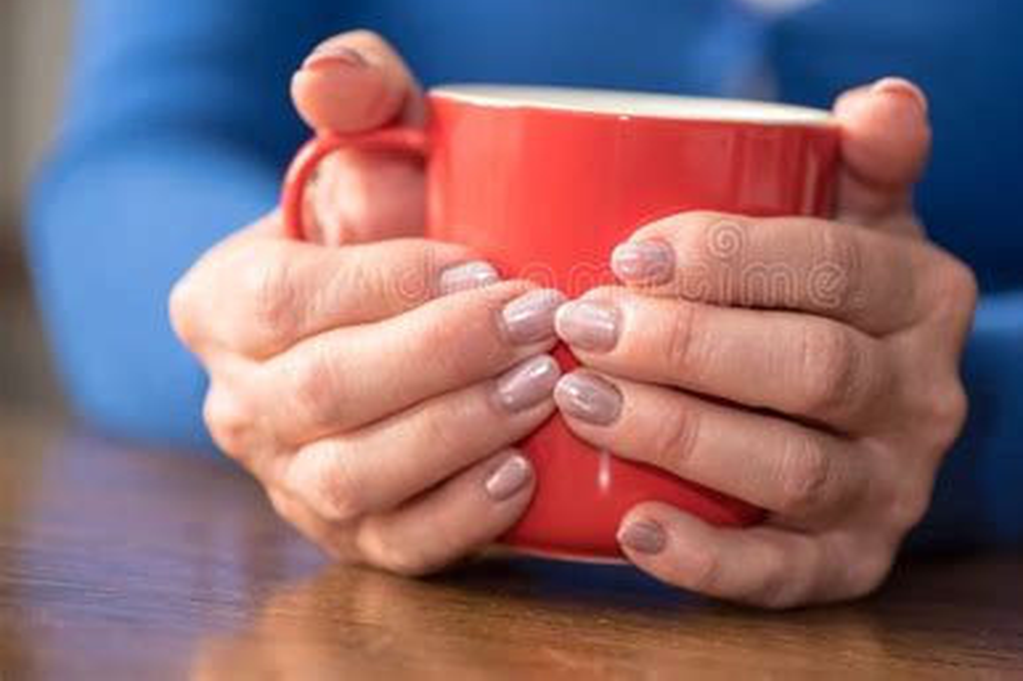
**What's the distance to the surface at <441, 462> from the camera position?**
57.0 centimeters.

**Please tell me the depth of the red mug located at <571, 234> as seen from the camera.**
55.8 centimeters.

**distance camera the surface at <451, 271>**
57.2 centimeters.

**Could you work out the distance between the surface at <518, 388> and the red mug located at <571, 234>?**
3.4 centimeters.

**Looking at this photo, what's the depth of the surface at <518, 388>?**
56.2 centimeters.

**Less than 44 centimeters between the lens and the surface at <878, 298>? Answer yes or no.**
No.

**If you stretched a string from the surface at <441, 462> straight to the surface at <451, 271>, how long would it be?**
4.1 centimeters.

